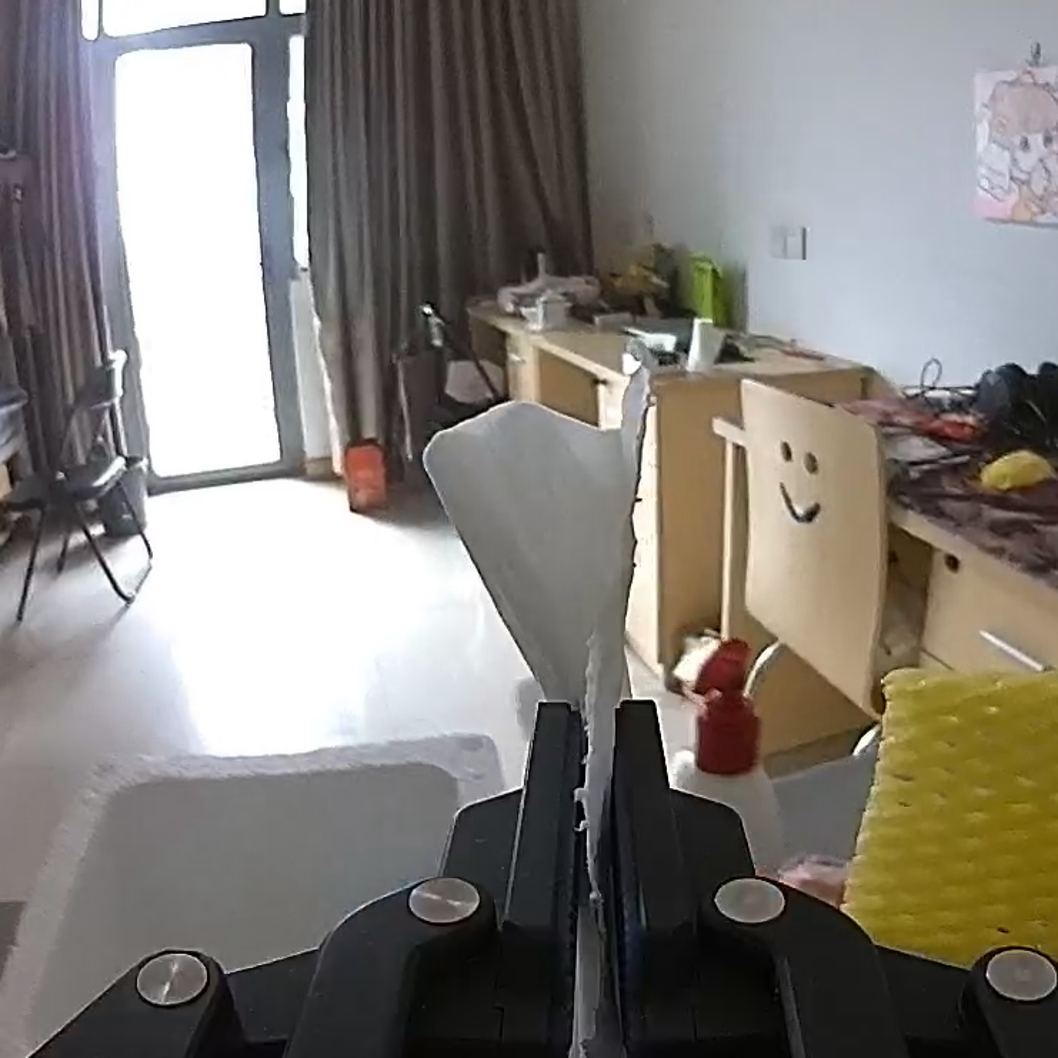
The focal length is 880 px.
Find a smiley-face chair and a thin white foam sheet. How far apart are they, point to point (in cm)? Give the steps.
Smiley-face chair: pixel (814, 536), depth ≈ 122.6 cm
Thin white foam sheet: pixel (550, 536), depth ≈ 13.2 cm
Difference in the image plane ≈ 32.7 cm
Depth difference = 122.6 − 13.2 = 109.4 cm
Straight-line distance = √(difference in the image plane² + depth difference²) = √(32.7² + 109.4²) = 114.2 cm
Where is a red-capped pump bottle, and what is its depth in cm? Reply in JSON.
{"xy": [728, 736], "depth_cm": 33.1}
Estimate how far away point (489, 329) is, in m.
3.28
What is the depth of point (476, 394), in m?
3.09
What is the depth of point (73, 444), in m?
2.65
